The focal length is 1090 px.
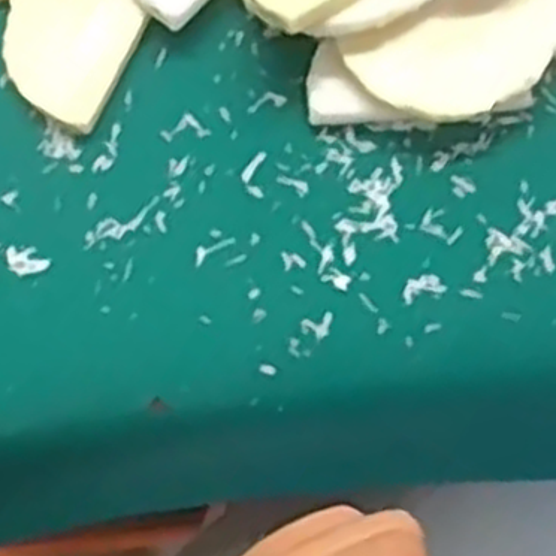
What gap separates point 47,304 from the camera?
0.336 metres

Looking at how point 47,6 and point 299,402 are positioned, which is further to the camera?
point 47,6

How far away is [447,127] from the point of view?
35.0 cm

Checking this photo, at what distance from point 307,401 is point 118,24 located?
0.137 metres

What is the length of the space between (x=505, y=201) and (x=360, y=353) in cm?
6.7

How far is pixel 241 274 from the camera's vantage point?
1.102ft

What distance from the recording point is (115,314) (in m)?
0.333

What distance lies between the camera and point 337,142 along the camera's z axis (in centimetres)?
35.1

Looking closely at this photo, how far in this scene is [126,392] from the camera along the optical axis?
327 millimetres

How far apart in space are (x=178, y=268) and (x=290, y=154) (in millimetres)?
52

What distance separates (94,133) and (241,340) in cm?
8.5

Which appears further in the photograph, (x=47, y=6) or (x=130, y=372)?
(x=47, y=6)

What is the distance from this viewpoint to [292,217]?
13.47 inches

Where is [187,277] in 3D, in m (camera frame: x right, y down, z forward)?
(-0.028, 0.000, 0.336)

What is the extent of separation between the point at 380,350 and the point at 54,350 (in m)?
0.098

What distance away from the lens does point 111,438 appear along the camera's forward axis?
0.331 m

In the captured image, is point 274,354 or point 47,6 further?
point 47,6

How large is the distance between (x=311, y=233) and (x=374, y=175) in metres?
0.028

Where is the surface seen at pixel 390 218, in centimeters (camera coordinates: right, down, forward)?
(3.5, -1.8, 34.1)

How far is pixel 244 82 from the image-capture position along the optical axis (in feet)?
1.180

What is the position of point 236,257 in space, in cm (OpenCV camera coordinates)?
(-1.3, -0.6, 33.8)
